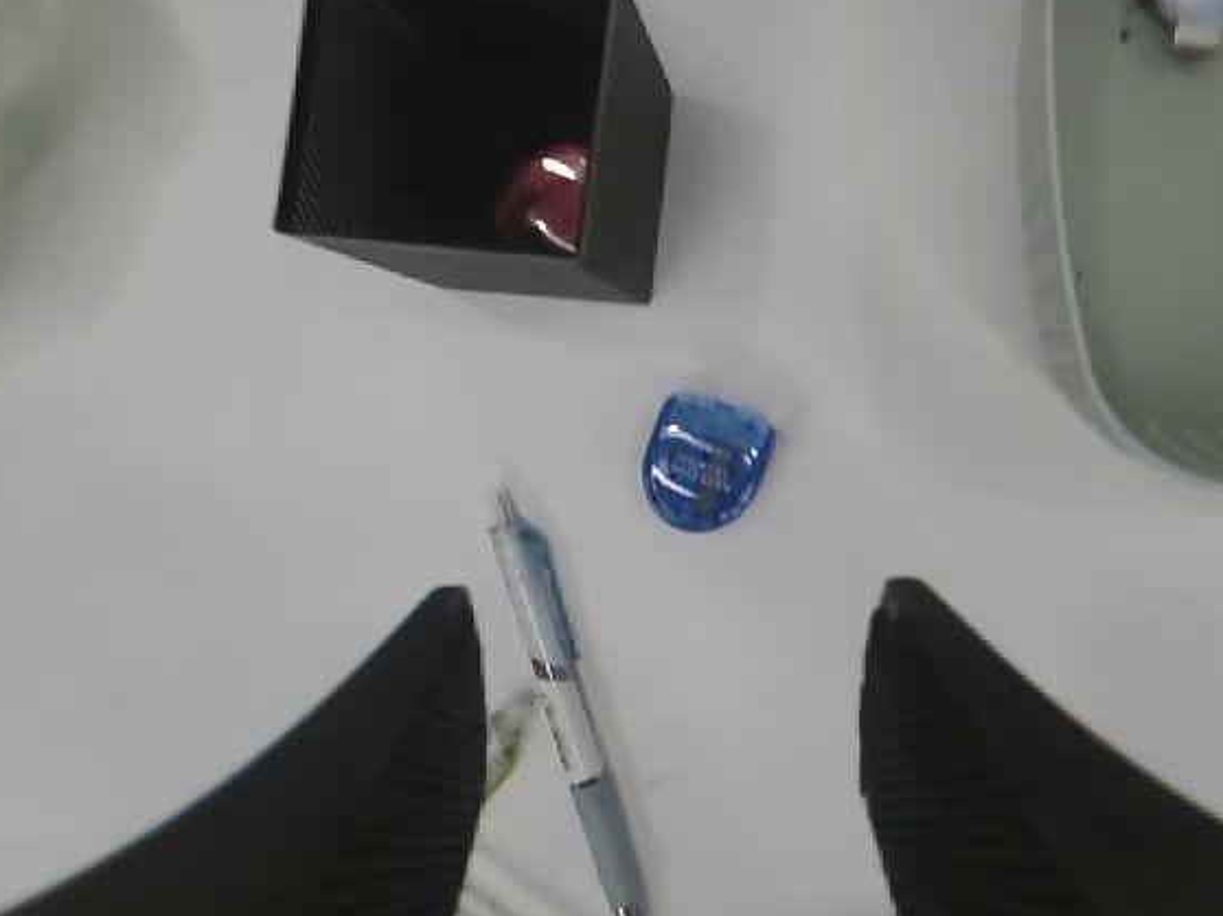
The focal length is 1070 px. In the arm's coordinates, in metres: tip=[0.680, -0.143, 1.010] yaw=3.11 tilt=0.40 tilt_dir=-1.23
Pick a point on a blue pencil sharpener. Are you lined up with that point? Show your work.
Blue pencil sharpener: pixel (706, 465)
Where the gripper would land: (756, 434)
Error right in the image ≈ -0.016 m
Error up in the image ≈ -0.010 m
Image right, in the arm's axes = (cos(yaw), sin(yaw)) = (cos(3.11), sin(3.11)) = (-1.000, 0.032)
Image up, in the arm's axes = (-sin(yaw), cos(yaw)) = (-0.032, -1.000)
Move = error right × image right + error up × image up = -0.016 × (-1.000, 0.032) + (-0.010) × (-0.032, -1.000) = (0.016, 0.009) m
Target = tip + move = (0.680, -0.143) + (0.016, 0.009) = (0.696, -0.134) m
Distance to move = √(0.016² + 0.009²) = 0.018 m
Lined up (within 0.02 m)? 0.018 < 0.02, so yes
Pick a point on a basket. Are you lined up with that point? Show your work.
Basket: pixel (1048, 233)
Where the gripper would land: (756, 434)
Error right in the image ≈ 0.070 m
Error up in the image ≈ 0.053 m
Image right, in the arm's axes = (cos(yaw), sin(yaw)) = (cos(3.11), sin(3.11)) = (-1.000, 0.032)
Image up, in the arm's axes = (-sin(yaw), cos(yaw)) = (-0.032, -1.000)
Move = error right × image right + error up × image up = 0.070 × (-1.000, 0.032) + 0.053 × (-0.032, -1.000) = (-0.072, -0.051) m
Target = tip + move = (0.680, -0.143) + (-0.072, -0.051) = (0.608, -0.194) m
Distance to move = √((-0.072)² + (-0.051)²) = 0.088 m
Lined up (within 0.02 m)? 0.088 ≥ 0.02, so no
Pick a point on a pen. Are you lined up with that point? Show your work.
Pen: pixel (559, 713)
Where the gripper would land: (756, 434)
Error right in the image ≈ -0.061 m
Error up in the image ≈ -0.087 m
Image right, in the arm's axes = (cos(yaw), sin(yaw)) = (cos(3.11), sin(3.11)) = (-1.000, 0.032)
Image up, in the arm's axes = (-sin(yaw), cos(yaw)) = (-0.032, -1.000)
Move = error right × image right + error up × image up = -0.061 × (-1.000, 0.032) + (-0.087) × (-0.032, -1.000) = (0.064, 0.085) m
Target = tip + move = (0.680, -0.143) + (0.064, 0.085) = (0.744, -0.058) m
Distance to move = √(0.064² + 0.085²) = 0.106 m
Lined up (within 0.02 m)? 0.106 ≥ 0.02, so no
